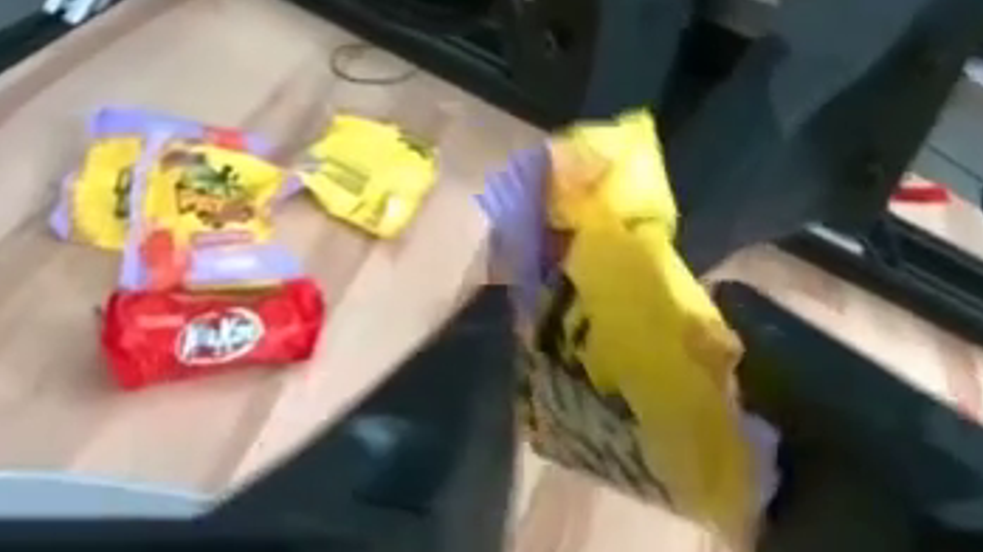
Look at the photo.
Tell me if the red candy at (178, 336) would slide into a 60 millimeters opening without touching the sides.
yes
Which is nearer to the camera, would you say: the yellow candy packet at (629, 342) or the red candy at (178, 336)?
the yellow candy packet
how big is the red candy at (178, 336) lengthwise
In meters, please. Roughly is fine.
0.08 meters, roughly.
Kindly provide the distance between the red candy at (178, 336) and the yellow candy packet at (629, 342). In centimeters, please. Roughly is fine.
About 27 centimeters.
